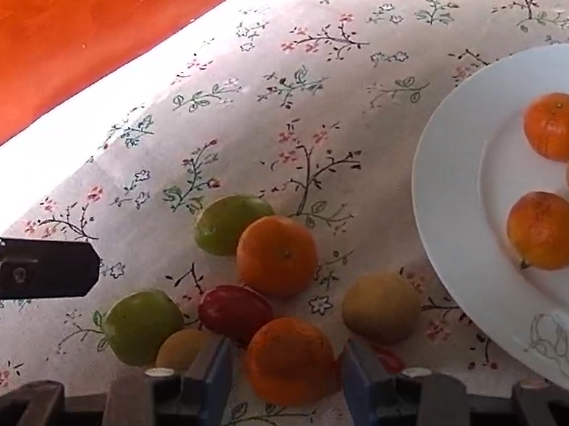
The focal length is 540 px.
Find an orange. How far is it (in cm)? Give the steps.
Location: (275, 247)
Opposite edges: (237, 244), (316, 268)
Apparent span = sqrt((316 - 237)**2 + (268 - 244)**2) = 83 px
Real span ~ 3.2 cm
Distance from the camera = focal length * real span / apparent span = 540 * 3.2 / 83 = 20.8 cm
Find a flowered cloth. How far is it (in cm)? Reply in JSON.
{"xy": [298, 94], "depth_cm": 31.0}
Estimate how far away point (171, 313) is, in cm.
20.6
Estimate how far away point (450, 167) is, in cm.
22.5
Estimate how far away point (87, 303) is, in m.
0.243
